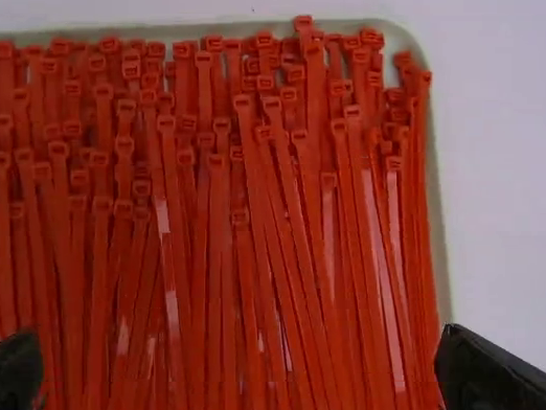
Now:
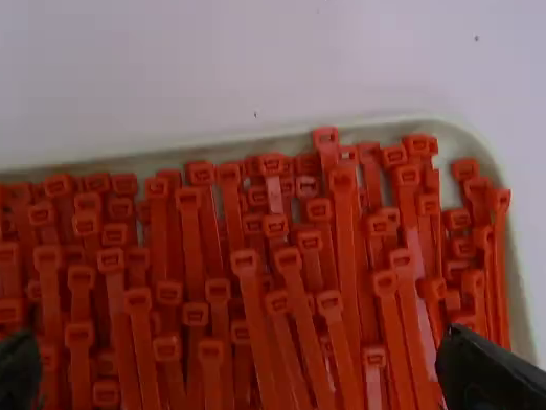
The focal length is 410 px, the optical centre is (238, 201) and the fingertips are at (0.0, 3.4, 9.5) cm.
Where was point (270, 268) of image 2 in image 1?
[259, 114]
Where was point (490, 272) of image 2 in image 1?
[414, 129]
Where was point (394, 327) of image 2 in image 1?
[344, 161]
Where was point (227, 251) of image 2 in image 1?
[229, 100]
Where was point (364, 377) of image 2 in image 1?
[321, 193]
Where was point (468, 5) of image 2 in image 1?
out of view
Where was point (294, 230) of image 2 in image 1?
[277, 87]
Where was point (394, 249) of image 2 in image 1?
[348, 105]
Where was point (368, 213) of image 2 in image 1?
[331, 80]
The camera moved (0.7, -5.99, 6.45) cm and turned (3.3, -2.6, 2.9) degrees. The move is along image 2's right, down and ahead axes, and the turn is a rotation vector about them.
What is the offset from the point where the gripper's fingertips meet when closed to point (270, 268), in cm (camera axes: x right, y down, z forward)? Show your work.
In image 1: (259, 114)
Lens distortion: small
With the camera's turn undone = (259, 114) rotated by (-3.3, 2.6, -2.9) degrees = (274, 137)
Shift in y = 137 - 268 = -131 px
Pixels from centre = 137 - 201 = -64 px
Depth = (focal length * move down - pixels from centre * move ahead) / shift = (410 * (-5.99) - (-64) * 6.45) / (-131) = (-2455.9 - (-412.8)) / (-131) = -2043.1 / (-131) = 15.6 cm
Right of the camera = (x - centre x) * depth / focal length = (270 - 238) * 15.6 / 410 = 1.2 cm
Down from the camera = (y - centre y) * depth / focal length = (268 - 201) * 15.6 / 410 = 2.5 cm
Offset = (right, down, depth) - fingertips = (1.2, 2.5, 15.6) - (0.0, 3.4, 9.5) = (1.2, -0.9, 6.1) cm
Is that point where the fingertips would close? no
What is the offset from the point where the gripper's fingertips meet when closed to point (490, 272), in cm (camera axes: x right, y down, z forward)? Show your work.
In image 1: (414, 129)
Lens distortion: small
With the camera's turn undone = (414, 129) rotated by (-3.3, 2.6, -2.9) degrees = (431, 143)
Shift in y = 143 - 272 = -129 px
Pixels from centre = 143 - 201 = -58 px
Depth = (focal length * move down - pixels from centre * move ahead) / shift = (410 * (-5.99) - (-58) * 6.45) / (-129) = (-2455.9 - (-374.1)) / (-129) = -2081.8 / (-129) = 16.1 cm
Right of the camera = (x - centre x) * depth / focal length = (490 - 238) * 16.1 / 410 = 9.9 cm
Down from the camera = (y - centre y) * depth / focal length = (272 - 201) * 16.1 / 410 = 2.8 cm
Offset = (right, down, depth) - fingertips = (9.9, 2.8, 16.1) - (0.0, 3.4, 9.5) = (9.9, -0.6, 6.6) cm
Is that point where the fingertips would close? no
